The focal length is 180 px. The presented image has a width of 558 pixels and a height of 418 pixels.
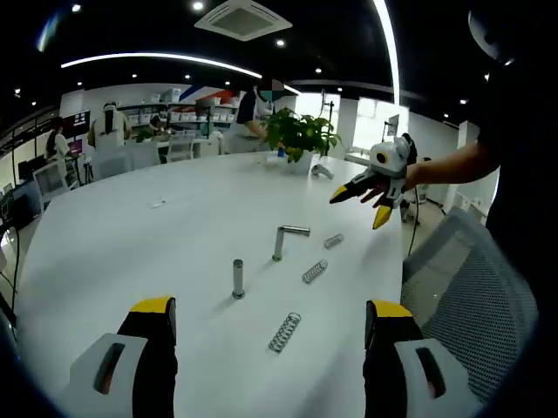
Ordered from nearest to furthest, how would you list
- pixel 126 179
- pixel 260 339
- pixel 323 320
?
1. pixel 260 339
2. pixel 323 320
3. pixel 126 179

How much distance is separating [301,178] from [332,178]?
196 mm

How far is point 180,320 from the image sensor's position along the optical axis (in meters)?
0.167

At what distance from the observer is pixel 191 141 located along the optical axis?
2637 mm

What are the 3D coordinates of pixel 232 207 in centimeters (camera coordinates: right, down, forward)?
(-11.1, -2.1, 46.1)

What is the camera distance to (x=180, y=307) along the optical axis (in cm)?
18.4

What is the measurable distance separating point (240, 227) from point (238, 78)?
6114 millimetres

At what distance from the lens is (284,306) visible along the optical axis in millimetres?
212

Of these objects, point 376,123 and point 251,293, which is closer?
point 251,293

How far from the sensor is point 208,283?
0.757ft

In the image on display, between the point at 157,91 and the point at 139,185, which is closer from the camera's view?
the point at 139,185

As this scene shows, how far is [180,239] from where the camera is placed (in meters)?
0.311

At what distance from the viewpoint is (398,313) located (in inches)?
2.86

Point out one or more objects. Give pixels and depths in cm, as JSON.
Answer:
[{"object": "potted plant", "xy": [301, 132], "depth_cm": 80.6}]

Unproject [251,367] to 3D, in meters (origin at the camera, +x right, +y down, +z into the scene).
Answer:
(-0.024, 0.148, 0.133)

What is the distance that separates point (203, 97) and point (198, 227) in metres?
5.643

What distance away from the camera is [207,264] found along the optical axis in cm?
26.5

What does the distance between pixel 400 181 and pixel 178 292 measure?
440 mm
